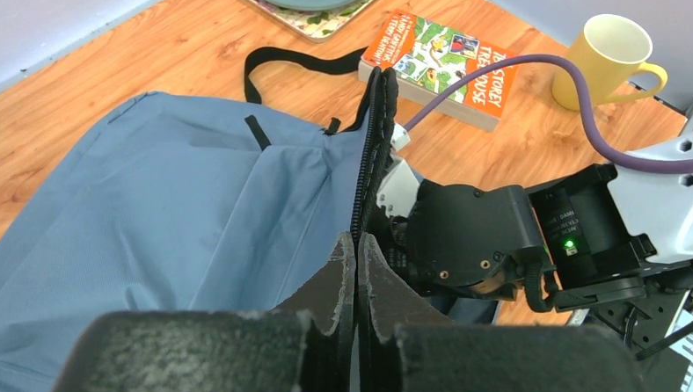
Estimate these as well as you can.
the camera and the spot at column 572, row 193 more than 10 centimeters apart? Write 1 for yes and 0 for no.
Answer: 1
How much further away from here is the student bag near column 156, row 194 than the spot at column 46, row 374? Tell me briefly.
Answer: by 6.0 centimeters
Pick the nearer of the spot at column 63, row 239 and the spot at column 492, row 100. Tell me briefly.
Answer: The spot at column 63, row 239, I think.
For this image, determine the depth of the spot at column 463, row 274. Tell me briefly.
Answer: Looks like 19.0 centimeters.
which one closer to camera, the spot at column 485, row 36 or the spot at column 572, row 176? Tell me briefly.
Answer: The spot at column 572, row 176 is the nearer one.
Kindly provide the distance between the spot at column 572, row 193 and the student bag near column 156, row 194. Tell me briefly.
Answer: I'd say 32.0 centimeters.
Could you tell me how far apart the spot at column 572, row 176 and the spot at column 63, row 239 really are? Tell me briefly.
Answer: About 37.2 centimeters.
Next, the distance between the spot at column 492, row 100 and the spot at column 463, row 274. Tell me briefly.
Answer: Straight line: 36.1 centimeters.
